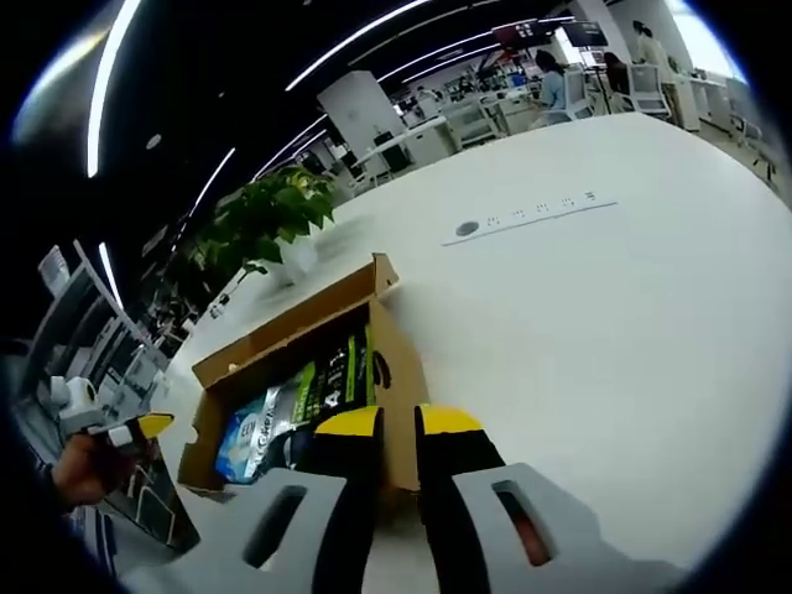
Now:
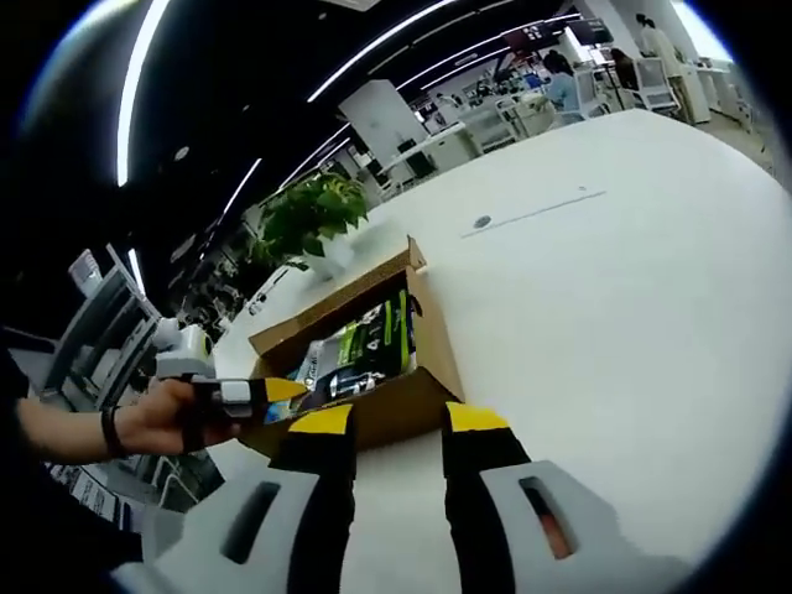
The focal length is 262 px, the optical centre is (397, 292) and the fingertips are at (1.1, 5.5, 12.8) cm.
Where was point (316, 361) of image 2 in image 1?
[271, 414]
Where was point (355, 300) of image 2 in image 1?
[313, 332]
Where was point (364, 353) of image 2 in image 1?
[321, 409]
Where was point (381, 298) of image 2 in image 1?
[343, 334]
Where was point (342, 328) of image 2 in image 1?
[299, 372]
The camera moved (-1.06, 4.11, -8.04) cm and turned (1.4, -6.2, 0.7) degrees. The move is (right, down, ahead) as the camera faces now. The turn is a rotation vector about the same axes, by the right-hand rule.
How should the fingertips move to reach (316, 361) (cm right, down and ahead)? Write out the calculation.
Match in image 1: (271, 414)
Lens distortion: too large to triangulate
Depth by eye ≈ 30.9 cm
Right of the camera ≈ -10.1 cm
Down from the camera ≈ 8.7 cm
From the fingertips = (right, down, depth) - fingertips = (-10.1, 8.7, 30.9) - (1.1, 5.5, 12.8) = (-11.2, 3.2, 18.1) cm
Between the fingers? no
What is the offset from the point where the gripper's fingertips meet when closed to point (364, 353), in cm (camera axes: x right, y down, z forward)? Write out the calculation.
Match in image 1: (321, 409)
Lens distortion: too large to triangulate
Depth by eye ≈ 26.1 cm
Right of the camera = (x - centre x) · depth / focal length = (364 - 397) · 26.1 / 262 = -3.3 cm
Down from the camera = (y - centre y) · depth / focal length = (353 - 292) · 26.1 / 262 = 6.1 cm
From the fingertips = (right, down, depth) - fingertips = (-3.3, 6.1, 26.1) - (1.1, 5.5, 12.8) = (-4.4, 0.6, 13.3) cm
Between the fingers? no
